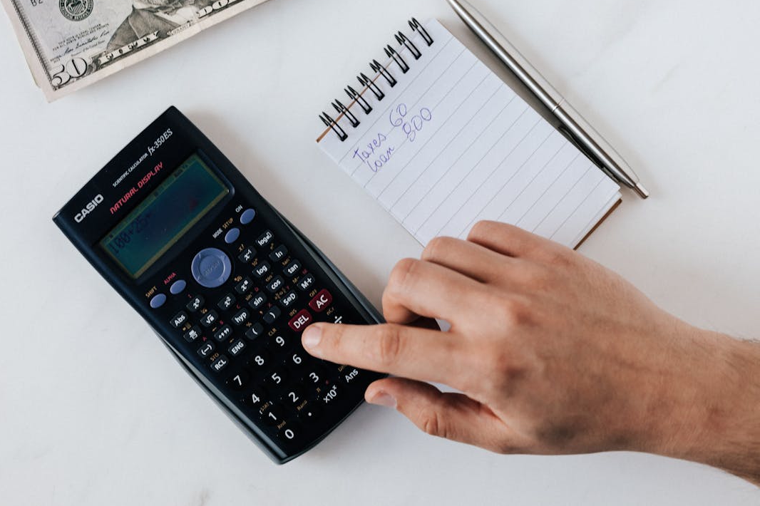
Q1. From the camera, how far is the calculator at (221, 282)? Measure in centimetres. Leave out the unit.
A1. 51.1

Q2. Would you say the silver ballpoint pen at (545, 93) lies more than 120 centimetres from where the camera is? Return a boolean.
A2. false

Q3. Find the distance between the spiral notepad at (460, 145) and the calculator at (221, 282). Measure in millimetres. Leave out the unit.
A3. 131

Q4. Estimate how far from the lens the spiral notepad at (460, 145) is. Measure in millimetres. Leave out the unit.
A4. 523

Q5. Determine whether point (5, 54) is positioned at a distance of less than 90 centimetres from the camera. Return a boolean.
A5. true

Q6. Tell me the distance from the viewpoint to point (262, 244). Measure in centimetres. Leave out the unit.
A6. 51.3

